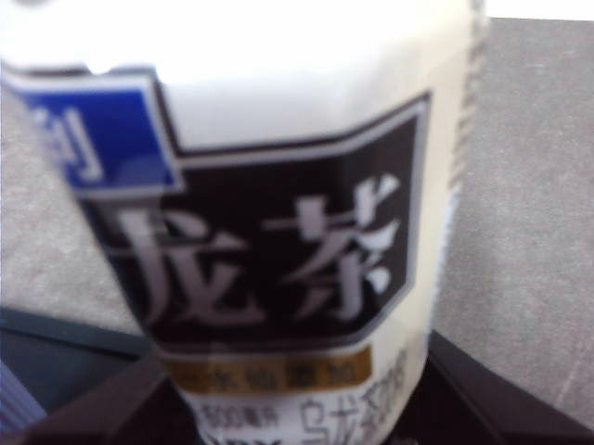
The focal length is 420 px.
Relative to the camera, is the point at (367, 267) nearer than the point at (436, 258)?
Yes.
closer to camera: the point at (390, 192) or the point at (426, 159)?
The point at (390, 192).
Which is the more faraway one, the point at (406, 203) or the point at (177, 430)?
The point at (177, 430).
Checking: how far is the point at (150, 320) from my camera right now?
6 cm.
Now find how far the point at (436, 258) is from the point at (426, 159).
6 cm.
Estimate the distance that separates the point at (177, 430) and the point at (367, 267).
6 cm.
